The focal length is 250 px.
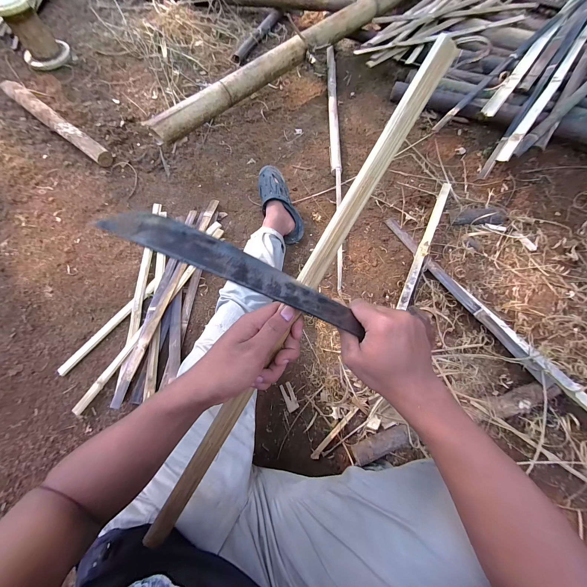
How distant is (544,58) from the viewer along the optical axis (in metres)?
1.010

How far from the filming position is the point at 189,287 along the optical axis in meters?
0.796

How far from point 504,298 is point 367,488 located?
768 mm

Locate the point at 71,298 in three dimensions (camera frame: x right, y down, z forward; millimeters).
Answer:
(-715, 17, 802)

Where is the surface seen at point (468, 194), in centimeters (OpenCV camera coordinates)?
(64.6, -36.6, 92.1)

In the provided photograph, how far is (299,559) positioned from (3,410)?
866 mm

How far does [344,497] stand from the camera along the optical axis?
1.163 ft

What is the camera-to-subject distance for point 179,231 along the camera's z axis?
0.202m

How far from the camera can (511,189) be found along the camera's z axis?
95.7 centimetres

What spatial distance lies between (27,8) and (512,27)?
2.078 m

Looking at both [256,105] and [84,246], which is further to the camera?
[256,105]

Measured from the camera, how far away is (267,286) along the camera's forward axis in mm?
226

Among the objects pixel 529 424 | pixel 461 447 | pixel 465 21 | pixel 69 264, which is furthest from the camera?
pixel 465 21

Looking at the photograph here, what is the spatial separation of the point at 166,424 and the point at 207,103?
1044 mm

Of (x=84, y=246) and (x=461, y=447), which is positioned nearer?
(x=461, y=447)

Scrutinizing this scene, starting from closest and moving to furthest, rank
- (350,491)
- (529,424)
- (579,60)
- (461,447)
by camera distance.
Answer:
1. (461,447)
2. (350,491)
3. (529,424)
4. (579,60)

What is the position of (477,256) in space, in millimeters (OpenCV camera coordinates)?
(630, -125, 851)

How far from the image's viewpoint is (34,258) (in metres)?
0.850

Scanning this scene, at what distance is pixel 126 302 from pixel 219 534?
27.29 inches

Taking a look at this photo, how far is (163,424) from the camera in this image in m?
0.241

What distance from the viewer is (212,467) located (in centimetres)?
40.4

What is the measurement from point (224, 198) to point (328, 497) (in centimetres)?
93.7
